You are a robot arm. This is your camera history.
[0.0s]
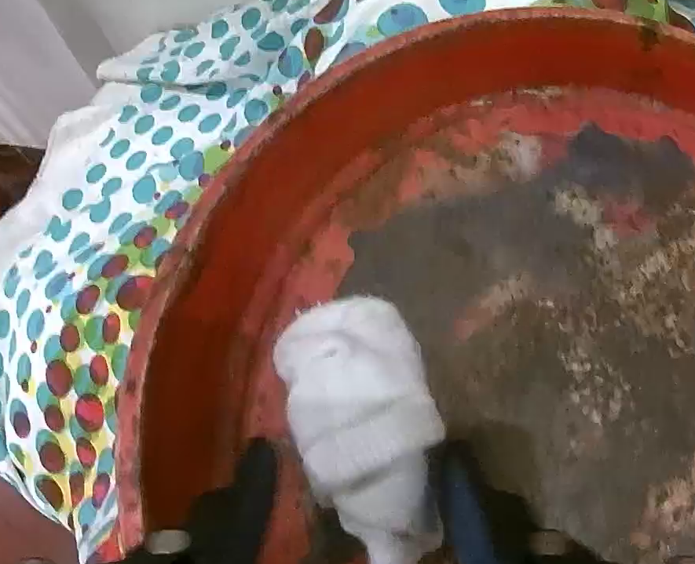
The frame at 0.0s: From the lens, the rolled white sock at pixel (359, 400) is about 10 cm away.
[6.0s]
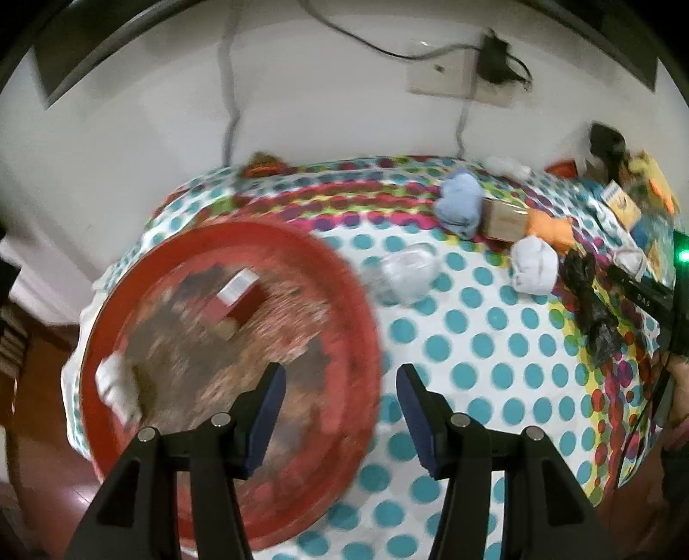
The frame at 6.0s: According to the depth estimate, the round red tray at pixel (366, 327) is 19 cm from the camera.
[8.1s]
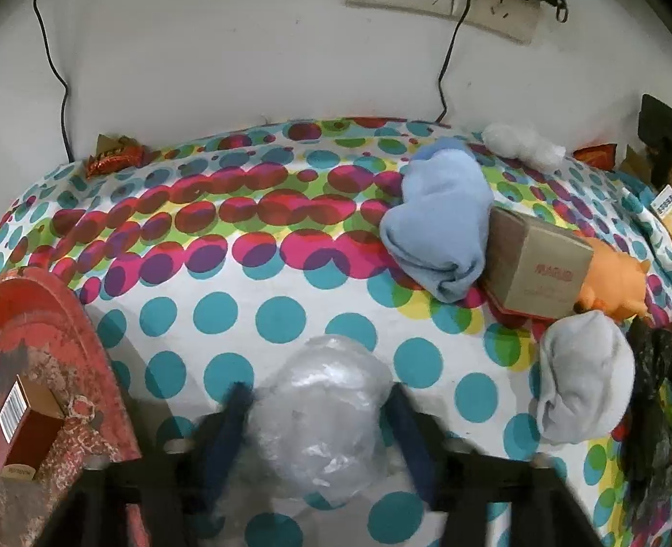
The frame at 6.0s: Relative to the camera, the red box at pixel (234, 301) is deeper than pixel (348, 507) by 7 cm.
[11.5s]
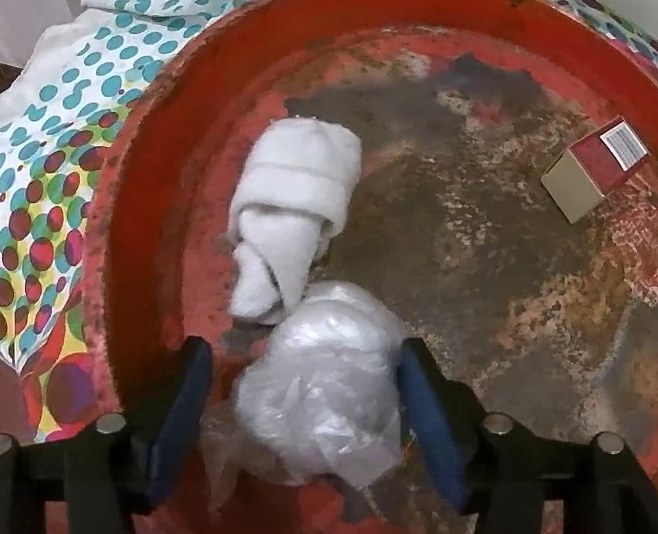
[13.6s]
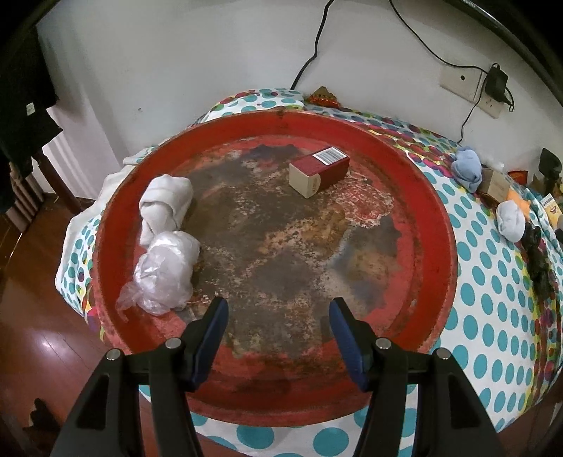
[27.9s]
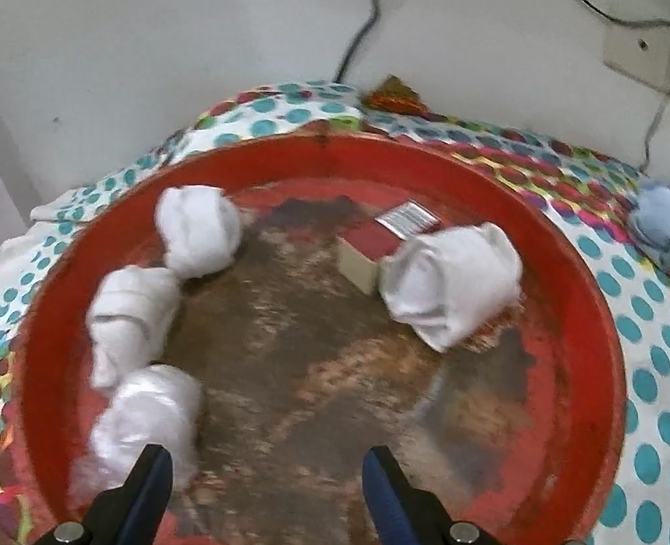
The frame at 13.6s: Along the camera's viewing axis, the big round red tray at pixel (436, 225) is 16 cm out.
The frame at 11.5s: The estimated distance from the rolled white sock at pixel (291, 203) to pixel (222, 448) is 7 cm.
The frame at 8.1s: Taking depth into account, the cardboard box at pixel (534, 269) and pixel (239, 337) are 14 cm apart.
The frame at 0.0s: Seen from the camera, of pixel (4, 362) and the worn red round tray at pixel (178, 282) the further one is pixel (4, 362).
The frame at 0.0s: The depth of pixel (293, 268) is 17 cm.
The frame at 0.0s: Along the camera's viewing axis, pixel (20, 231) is 39 cm out.
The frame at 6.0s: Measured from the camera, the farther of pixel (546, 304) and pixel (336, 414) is pixel (546, 304).
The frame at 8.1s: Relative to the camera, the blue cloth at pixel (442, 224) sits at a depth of 13 cm.
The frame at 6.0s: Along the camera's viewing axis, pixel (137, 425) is 19 cm out.
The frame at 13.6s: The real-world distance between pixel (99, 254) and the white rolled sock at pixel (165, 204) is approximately 7 cm.
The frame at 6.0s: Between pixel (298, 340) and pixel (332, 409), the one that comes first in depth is pixel (332, 409).
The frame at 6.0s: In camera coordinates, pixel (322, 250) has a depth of 23 cm.
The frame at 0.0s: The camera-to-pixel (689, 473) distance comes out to 12 cm.
